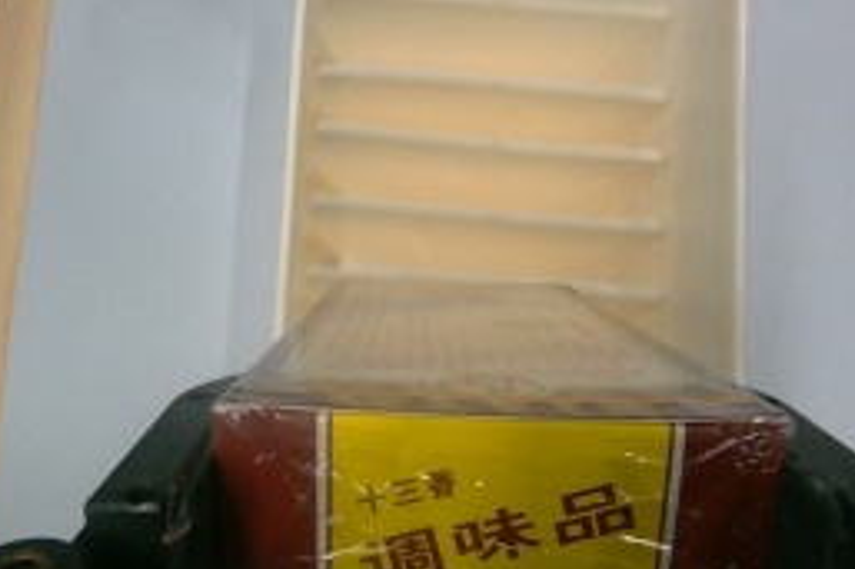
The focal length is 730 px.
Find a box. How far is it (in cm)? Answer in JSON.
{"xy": [513, 148], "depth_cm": 25.3}
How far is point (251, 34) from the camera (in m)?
0.31
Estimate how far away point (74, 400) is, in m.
0.29
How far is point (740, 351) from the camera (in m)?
0.22
